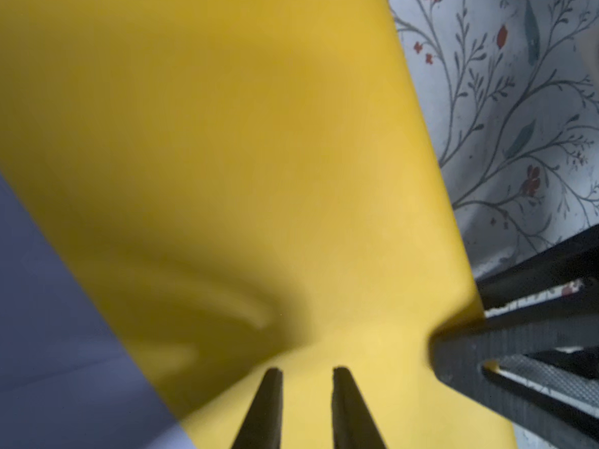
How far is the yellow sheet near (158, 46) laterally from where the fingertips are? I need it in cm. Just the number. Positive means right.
-3.4
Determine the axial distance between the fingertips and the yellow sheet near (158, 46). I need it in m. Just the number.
0.023
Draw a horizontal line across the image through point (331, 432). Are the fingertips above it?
yes
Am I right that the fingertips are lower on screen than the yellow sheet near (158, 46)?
yes
